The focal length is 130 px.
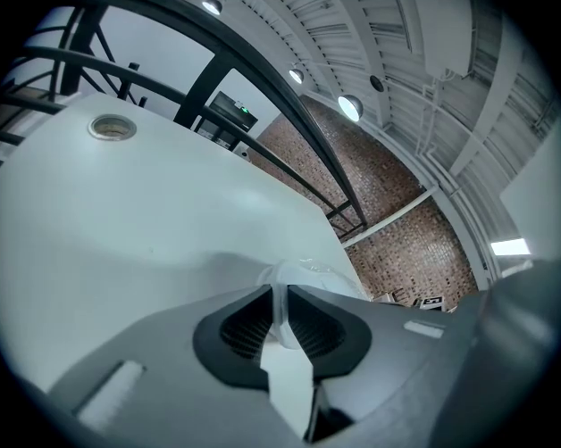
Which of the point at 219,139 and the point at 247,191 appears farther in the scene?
the point at 219,139

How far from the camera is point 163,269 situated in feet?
0.273

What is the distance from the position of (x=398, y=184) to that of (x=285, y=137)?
3966mm

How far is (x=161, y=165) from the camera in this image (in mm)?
121

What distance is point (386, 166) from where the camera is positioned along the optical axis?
238.1 centimetres

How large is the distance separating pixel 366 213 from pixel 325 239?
8.914ft

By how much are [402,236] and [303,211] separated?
2.797 metres

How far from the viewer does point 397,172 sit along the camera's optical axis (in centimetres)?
223.2

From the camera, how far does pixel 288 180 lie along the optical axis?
13.175 ft

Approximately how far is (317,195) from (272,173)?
3974 mm

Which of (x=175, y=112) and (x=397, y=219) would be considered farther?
(x=175, y=112)

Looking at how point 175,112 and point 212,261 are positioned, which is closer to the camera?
point 212,261

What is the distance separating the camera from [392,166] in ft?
7.523

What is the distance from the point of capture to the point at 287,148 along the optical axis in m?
4.303

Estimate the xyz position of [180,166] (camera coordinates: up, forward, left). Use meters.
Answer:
(0.075, 0.144, 0.130)

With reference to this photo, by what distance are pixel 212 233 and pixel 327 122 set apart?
480.5 cm

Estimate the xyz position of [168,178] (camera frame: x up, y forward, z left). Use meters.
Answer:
(0.052, 0.123, 0.127)

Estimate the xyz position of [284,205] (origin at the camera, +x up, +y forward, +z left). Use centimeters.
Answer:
(4.4, 32.2, -1.0)

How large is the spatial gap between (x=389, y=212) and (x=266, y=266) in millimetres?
3052

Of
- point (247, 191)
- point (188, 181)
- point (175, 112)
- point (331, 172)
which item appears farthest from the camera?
point (175, 112)

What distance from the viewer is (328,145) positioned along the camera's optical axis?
0.564 meters

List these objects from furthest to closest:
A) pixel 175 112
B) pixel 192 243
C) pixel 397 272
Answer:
pixel 175 112 → pixel 397 272 → pixel 192 243

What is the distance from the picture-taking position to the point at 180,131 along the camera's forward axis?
167 millimetres
